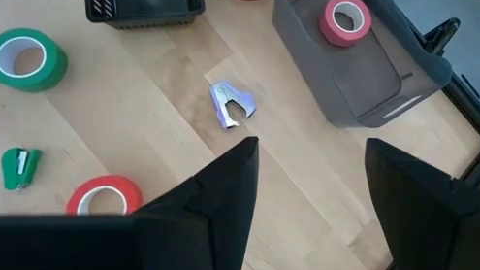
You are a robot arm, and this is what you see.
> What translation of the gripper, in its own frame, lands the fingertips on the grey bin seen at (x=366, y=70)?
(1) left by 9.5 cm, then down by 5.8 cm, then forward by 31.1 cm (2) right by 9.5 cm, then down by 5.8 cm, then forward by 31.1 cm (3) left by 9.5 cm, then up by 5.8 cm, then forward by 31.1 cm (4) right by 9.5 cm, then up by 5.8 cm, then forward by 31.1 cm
2
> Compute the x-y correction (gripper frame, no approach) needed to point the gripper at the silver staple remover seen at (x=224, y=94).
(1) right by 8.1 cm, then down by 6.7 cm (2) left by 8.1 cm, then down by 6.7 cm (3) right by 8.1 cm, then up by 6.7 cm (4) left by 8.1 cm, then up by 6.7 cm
2
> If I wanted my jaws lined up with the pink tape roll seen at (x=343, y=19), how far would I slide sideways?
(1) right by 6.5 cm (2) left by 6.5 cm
1
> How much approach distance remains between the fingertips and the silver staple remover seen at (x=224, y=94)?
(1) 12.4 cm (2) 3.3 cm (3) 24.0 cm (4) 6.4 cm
3
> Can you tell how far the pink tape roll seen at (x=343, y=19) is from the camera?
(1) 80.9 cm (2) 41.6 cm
2
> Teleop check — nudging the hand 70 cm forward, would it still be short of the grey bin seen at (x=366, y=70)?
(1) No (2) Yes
1
